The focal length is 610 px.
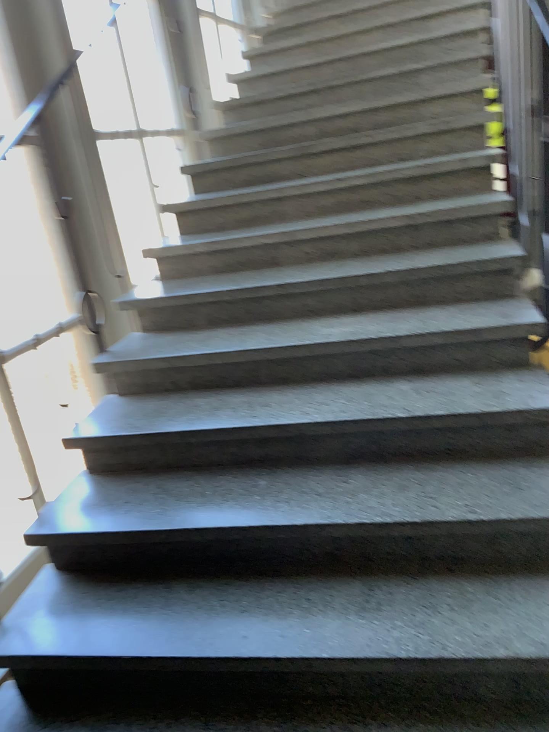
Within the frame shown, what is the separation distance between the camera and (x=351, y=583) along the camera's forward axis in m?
1.64

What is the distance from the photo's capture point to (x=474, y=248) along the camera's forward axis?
95.0 inches

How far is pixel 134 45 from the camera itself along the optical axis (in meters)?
3.87

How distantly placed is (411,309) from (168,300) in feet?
3.29

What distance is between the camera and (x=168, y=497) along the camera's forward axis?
1902 millimetres

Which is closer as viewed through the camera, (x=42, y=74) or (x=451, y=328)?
(x=451, y=328)

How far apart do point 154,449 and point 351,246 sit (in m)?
1.19

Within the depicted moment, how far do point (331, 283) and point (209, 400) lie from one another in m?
0.66

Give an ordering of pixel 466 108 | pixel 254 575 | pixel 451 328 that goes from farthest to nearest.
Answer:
1. pixel 466 108
2. pixel 451 328
3. pixel 254 575

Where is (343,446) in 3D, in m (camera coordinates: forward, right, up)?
(1.91, 0.22, -0.28)

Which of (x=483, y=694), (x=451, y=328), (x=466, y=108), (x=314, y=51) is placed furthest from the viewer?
(x=314, y=51)

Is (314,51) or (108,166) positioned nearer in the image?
(108,166)

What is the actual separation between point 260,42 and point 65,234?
2136mm

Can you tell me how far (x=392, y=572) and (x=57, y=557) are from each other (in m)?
1.02

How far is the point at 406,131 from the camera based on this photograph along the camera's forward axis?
9.69 feet

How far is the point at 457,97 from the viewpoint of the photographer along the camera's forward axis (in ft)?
10.1

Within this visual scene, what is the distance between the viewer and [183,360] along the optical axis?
2.27 metres

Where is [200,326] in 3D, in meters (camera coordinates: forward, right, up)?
(2.54, -0.30, 0.13)

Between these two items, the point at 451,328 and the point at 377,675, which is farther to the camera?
the point at 451,328

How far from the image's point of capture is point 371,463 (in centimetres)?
190

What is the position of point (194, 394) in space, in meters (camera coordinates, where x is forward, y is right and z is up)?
(2.26, -0.29, -0.14)

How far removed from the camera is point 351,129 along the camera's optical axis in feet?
10.3

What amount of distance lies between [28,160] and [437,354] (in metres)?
2.08
